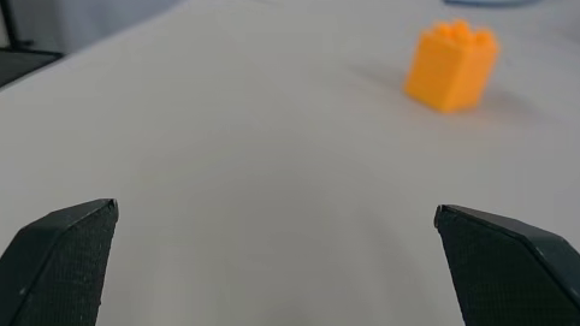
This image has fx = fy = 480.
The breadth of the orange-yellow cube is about two inches.
